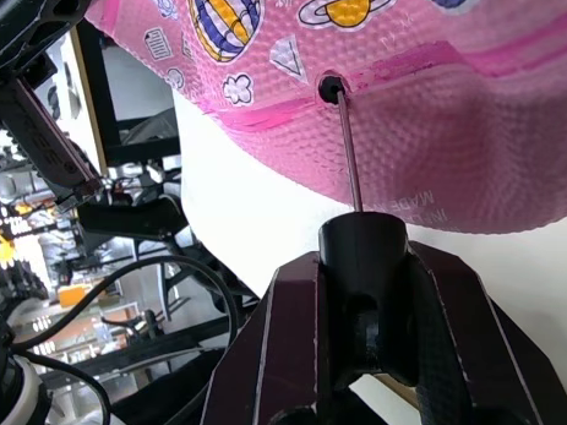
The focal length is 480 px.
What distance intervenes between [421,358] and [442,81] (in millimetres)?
48

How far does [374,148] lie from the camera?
0.10 m

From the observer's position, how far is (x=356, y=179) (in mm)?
96

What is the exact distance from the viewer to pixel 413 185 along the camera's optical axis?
0.10 m

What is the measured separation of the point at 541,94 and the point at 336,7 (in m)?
0.04

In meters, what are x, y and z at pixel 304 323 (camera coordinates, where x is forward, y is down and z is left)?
(0.068, 0.016, -0.003)

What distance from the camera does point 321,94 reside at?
0.344 ft

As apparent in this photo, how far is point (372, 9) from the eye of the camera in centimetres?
8.5

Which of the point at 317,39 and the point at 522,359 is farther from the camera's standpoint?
the point at 317,39

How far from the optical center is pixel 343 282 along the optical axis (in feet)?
0.27

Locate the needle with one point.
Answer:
[349,151]

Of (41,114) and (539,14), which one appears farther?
(41,114)

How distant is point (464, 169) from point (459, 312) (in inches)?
1.28

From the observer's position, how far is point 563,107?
0.06 m

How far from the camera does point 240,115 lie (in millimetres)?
129

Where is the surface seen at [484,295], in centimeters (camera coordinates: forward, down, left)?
(7.0, 1.3, -3.1)

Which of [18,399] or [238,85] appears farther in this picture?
[18,399]

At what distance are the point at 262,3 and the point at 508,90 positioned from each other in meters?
0.06
